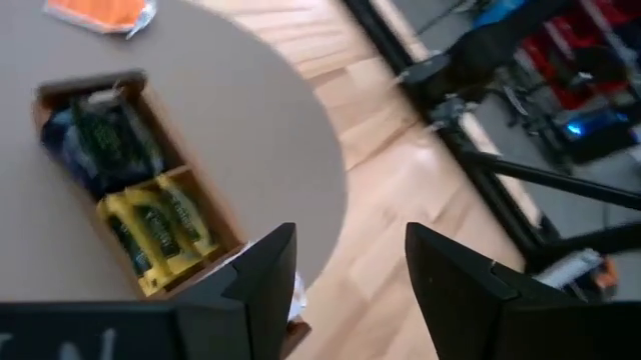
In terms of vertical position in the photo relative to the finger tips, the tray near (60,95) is further up.
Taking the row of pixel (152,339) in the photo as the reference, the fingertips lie above it.
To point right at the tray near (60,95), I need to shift 18.6 cm left and 3.7 cm up.
